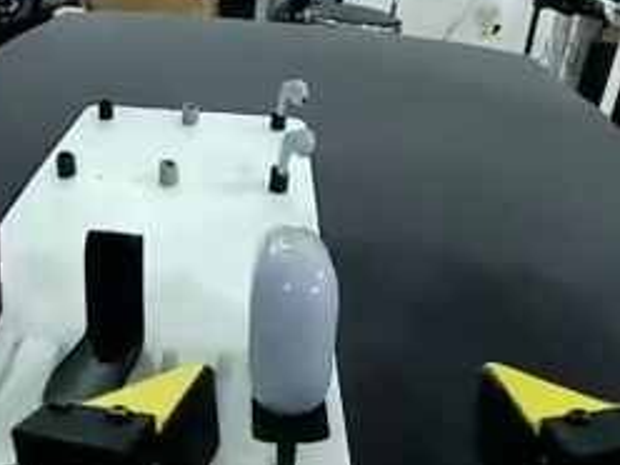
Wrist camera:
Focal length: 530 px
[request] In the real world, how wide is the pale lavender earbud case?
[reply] 2.2 cm
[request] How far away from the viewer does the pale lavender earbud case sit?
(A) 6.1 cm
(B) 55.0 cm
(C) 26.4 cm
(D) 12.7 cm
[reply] D
